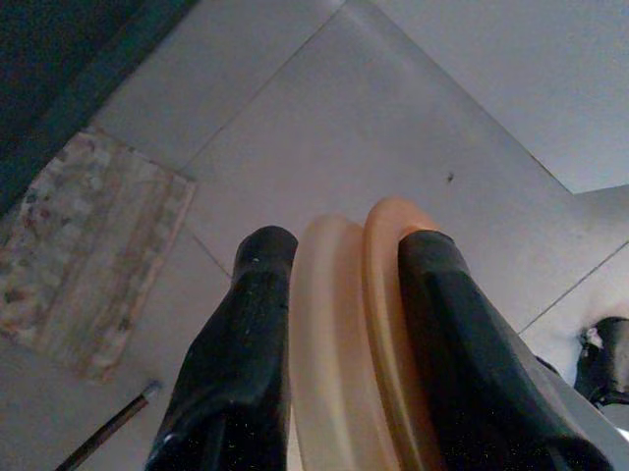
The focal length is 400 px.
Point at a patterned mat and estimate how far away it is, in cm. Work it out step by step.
Position in the image: (89, 255)
Opposite edges: (35, 349), (126, 145)
Size in pixels = √((126 − 35)² + (349 − 145)²) = 223 px
Actual size ≈ 41.7 cm
Distance = focal length × actual size ÷ size in pixels = 400 × 41.7 ÷ 223 = 74.8 cm
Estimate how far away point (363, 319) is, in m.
0.071
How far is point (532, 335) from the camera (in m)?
0.613
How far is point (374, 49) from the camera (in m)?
0.649
